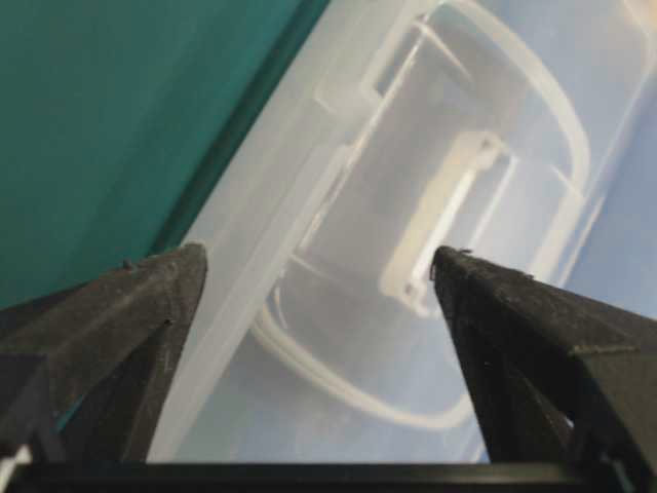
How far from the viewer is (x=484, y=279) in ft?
0.440

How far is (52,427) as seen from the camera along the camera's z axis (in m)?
0.092

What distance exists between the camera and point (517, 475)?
0.086 meters

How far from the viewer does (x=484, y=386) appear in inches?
5.32

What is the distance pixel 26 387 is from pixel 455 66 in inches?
8.21

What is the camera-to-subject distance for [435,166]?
0.822ft

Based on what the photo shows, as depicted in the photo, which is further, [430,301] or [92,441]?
[430,301]

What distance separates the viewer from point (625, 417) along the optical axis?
3.44 inches

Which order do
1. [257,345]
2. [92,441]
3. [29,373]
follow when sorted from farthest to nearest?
[257,345] > [92,441] > [29,373]

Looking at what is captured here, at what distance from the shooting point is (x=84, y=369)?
0.101m

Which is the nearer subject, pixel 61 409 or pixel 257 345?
pixel 61 409

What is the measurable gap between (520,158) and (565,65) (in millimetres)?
48

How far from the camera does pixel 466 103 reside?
256 millimetres

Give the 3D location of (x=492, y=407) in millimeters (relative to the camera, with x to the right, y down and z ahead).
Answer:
(35, 33, 131)

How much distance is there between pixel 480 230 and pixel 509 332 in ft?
0.466

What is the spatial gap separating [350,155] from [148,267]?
0.110 m

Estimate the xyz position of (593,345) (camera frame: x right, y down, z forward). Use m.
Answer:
(0.041, 0.015, 0.096)

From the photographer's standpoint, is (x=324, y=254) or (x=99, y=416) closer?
(x=99, y=416)

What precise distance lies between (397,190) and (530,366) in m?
0.140

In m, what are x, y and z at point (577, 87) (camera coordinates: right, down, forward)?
(0.112, -0.066, 0.279)

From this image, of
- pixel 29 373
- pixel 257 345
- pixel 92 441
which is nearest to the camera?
pixel 29 373

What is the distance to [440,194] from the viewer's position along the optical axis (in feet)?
0.825

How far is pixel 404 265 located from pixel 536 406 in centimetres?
12.0
